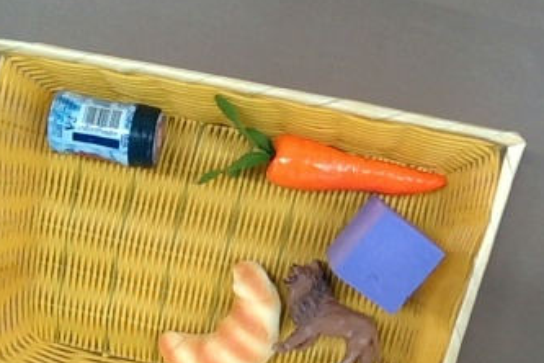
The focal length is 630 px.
Determine the length of the small dark jar.
Answer:
81 mm
What depth would a depth sensor at the camera report for the yellow basket?
Answer:
529 mm
How far does the camera sit from the croissant?
Answer:
524 mm
For the log: distance between the croissant near (227, 331) and the toy lion near (334, 321)?
Answer:
88 mm
Looking at this photo, what's the depth of the purple block?
Answer:
474 mm
